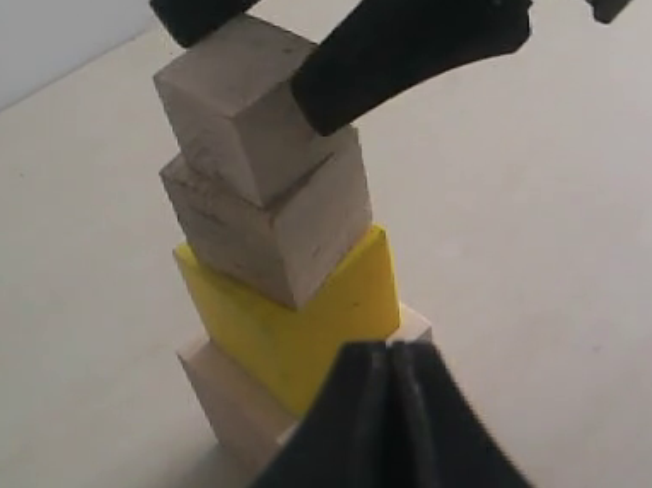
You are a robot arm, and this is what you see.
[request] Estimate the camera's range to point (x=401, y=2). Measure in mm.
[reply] Somewhere near 210 mm.
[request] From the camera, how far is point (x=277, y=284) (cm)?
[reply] 29.4 cm, roughly.
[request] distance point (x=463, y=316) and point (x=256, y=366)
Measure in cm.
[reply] 15.9 cm
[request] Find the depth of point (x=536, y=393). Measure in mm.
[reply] About 424 mm from the camera.
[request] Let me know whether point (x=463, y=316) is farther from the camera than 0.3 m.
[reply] yep
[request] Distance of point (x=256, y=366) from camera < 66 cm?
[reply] yep
